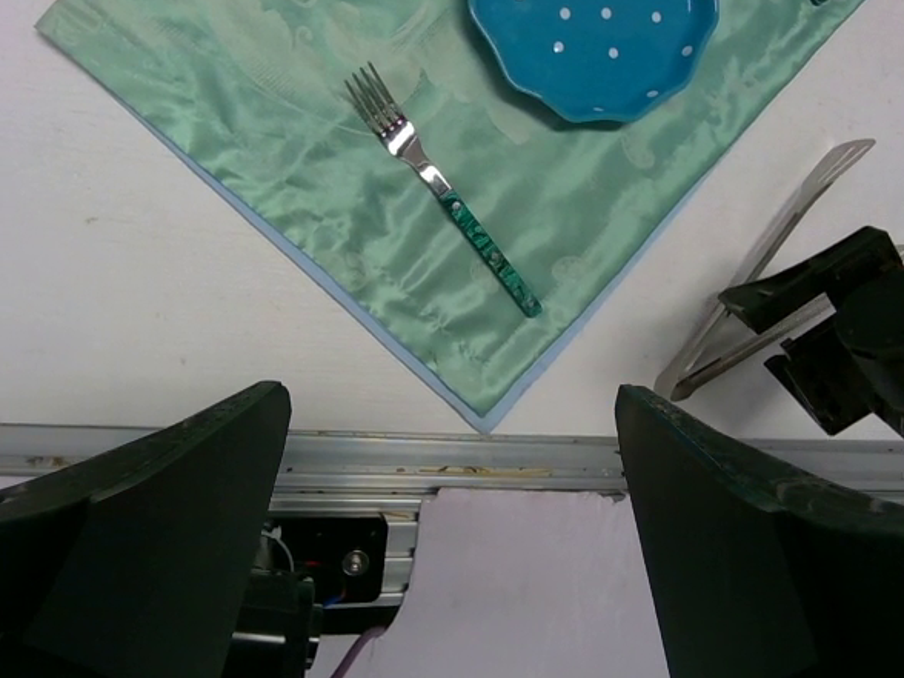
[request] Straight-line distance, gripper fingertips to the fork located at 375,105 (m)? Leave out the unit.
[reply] 0.314
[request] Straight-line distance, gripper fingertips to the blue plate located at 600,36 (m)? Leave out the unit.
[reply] 0.382
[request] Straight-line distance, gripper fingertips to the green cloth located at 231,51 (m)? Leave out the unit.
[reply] 0.333
